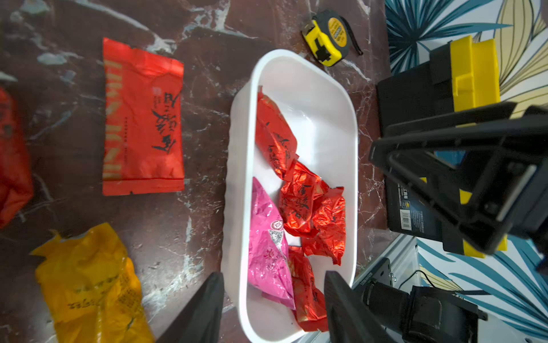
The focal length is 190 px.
How far forward, along the gripper's axis, is the pink sachet at x=266, y=252 from the tips of the jaws? Tell me briefly.
=> 6.6 cm from the fingertips.
L/R offset to the pink sachet at x=266, y=252 from the tips? Tell me briefly.
=> 0.6 cm to the left to line up with the pink sachet at x=266, y=252.
